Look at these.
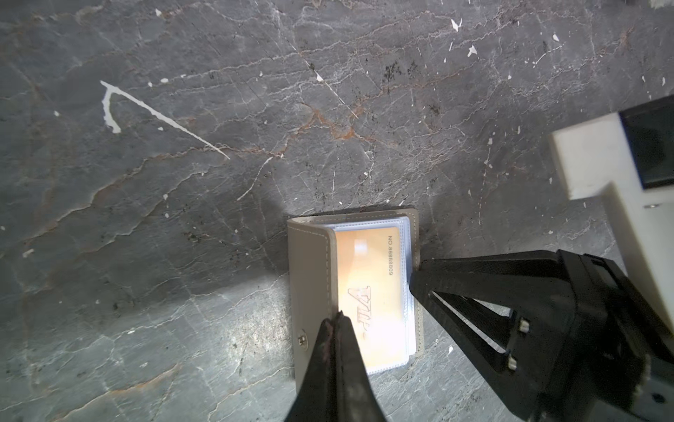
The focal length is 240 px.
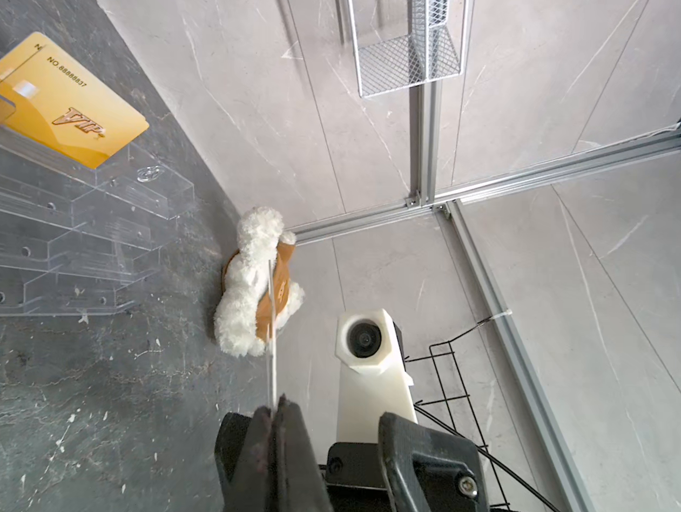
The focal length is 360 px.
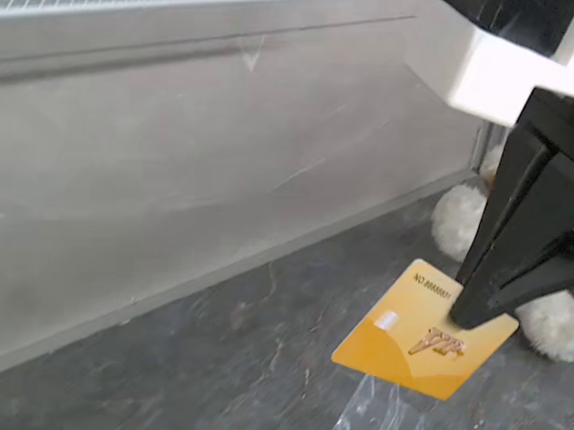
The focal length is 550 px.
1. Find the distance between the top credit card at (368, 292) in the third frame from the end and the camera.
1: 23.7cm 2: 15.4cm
2
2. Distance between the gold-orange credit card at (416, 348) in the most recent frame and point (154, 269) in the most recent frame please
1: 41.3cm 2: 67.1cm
1
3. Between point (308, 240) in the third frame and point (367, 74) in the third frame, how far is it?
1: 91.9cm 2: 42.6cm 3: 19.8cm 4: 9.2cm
3
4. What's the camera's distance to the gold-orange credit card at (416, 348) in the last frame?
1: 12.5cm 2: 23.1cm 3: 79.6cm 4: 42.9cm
2
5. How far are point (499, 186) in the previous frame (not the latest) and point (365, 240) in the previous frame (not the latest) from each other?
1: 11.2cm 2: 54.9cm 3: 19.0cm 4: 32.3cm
4
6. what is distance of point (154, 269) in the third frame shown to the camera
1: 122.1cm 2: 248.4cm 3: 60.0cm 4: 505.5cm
3
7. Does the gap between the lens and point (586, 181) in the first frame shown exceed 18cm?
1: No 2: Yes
1
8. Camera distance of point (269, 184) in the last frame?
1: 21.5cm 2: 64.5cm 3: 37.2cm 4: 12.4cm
2
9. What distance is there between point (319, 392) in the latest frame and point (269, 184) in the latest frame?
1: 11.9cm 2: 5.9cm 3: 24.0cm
3
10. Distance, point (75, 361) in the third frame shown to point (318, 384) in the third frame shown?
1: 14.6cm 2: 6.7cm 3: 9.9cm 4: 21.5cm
4
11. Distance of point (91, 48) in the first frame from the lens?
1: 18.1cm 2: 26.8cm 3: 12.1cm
3
